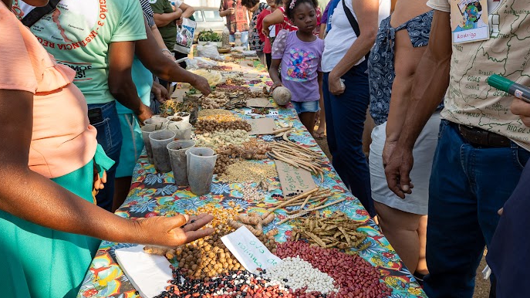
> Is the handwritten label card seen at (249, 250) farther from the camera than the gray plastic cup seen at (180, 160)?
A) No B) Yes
A
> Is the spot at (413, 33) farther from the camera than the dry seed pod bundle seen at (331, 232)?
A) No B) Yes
B
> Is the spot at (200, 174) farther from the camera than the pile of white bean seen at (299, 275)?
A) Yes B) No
A
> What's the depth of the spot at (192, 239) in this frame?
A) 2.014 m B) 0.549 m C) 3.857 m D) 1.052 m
D
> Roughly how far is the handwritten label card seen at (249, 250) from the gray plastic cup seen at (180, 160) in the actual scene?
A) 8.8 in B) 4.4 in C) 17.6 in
C
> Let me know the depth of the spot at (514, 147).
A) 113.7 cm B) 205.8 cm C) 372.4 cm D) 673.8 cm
A
